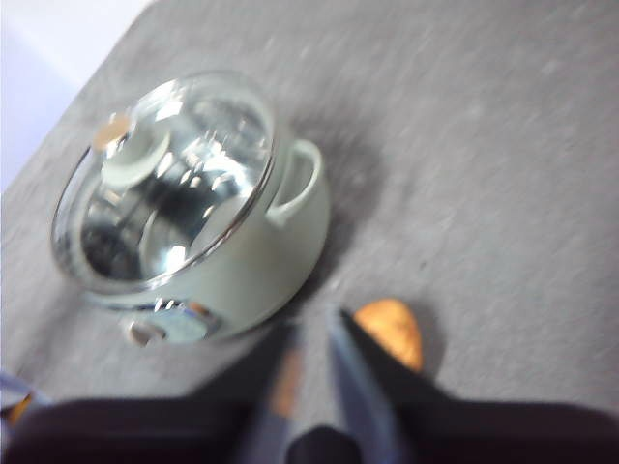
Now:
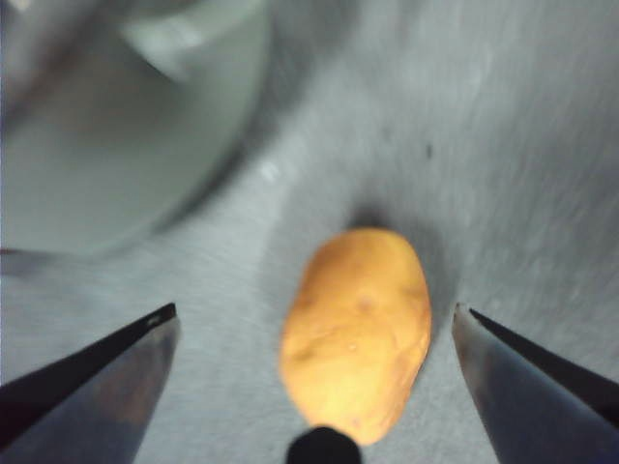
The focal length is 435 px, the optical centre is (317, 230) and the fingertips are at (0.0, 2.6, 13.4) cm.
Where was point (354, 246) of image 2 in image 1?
[371, 304]
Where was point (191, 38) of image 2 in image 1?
[291, 211]
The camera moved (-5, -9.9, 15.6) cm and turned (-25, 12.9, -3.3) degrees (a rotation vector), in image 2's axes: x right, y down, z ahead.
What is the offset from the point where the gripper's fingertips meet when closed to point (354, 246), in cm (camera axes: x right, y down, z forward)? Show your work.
Match in image 1: (371, 304)
Lens distortion: small
Without the rotation = (371, 304) rotated by (25, -12.9, 3.3) degrees = (272, 110)
Shift in y = 110 - 246 = -136 px
Pixels from centre = 110 - 230 = -120 px
Depth = (focal length * move down - pixels from centre * move ahead) / shift = (435 * (-9.9) - (-120) * 15.6) / (-136) = (-4306.5 - (-1872)) / (-136) = -2434.5 / (-136) = 17.9 cm
Right of the camera = (x - centre x) * depth / focal length = (354 - 317) * 17.9 / 435 = 1.5 cm
Down from the camera = (y - centre y) * depth / focal length = (246 - 230) * 17.9 / 435 = 0.7 cm
Offset = (right, down, depth) - fingertips = (1.5, 0.7, 17.9) - (0.0, 2.6, 13.4) = (1.5, -1.9, 4.5) cm
Between the fingers? no
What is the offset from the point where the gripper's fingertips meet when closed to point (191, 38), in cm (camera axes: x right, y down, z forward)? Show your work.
Match in image 1: (291, 211)
Lens distortion: small
Without the rotation = (291, 211) rotated by (25, -12.9, 3.3) degrees = (185, -8)
Shift in y = -8 - 38 = -46 px
Pixels from centre = -8 - 230 = -238 px
Depth = (focal length * move down - pixels from centre * move ahead) / shift = (435 * (-9.9) - (-238) * 15.6) / (-46) = (-4306.5 - (-3712.8)) / (-46) = -593.7 / (-46) = 12.9 cm
Right of the camera = (x - centre x) * depth / focal length = (191 - 317) * 12.9 / 435 = -3.7 cm
Down from the camera = (y - centre y) * depth / focal length = (38 - 230) * 12.9 / 435 = -5.7 cm
Offset = (right, down, depth) - fingertips = (-3.7, -5.7, 12.9) - (0.0, 2.6, 13.4) = (-3.7, -8.3, -0.5) cm
Between the fingers? no
